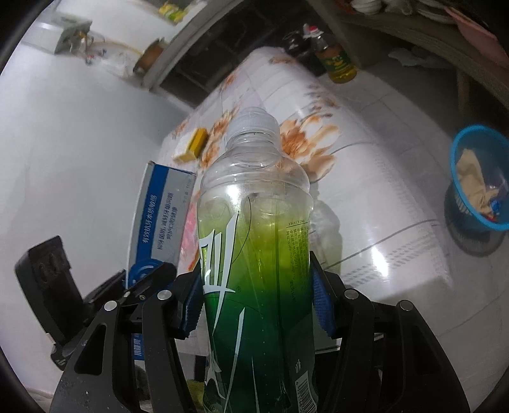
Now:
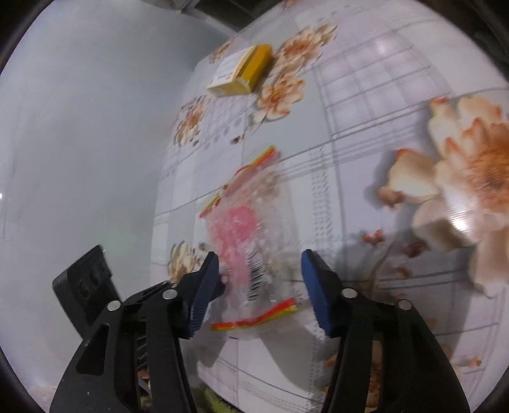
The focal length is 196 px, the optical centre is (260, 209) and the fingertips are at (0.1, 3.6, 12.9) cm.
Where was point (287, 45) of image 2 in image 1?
[215, 126]
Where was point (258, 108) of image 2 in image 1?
[199, 167]
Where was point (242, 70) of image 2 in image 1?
[190, 146]
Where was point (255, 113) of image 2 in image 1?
[198, 170]
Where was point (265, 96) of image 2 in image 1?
[203, 159]
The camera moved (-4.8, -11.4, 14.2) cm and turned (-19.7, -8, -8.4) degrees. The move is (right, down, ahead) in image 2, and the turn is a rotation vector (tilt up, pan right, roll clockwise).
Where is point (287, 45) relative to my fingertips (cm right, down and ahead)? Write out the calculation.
Same point in image 1: (215, 126)
Lens distortion: too large to triangulate
Depth ≈ 19.5 cm
Right of the camera ≈ 3.6 cm
Down from the camera ≈ -22.2 cm
From the fingertips = (right, down, depth) - fingertips = (3.6, -22.2, 19.5) - (0.1, 3.6, 12.9) = (3.5, -25.8, 6.6) cm
Between the fingers? no
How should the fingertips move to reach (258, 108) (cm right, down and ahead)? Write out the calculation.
Same point in image 1: (199, 167)
Lens distortion: too large to triangulate
Depth ≈ 20.1 cm
Right of the camera ≈ -0.2 cm
Down from the camera ≈ -11.4 cm
From the fingertips = (right, down, depth) - fingertips = (-0.2, -11.4, 20.1) - (0.1, 3.6, 12.9) = (-0.3, -15.0, 7.2) cm
Between the fingers? no
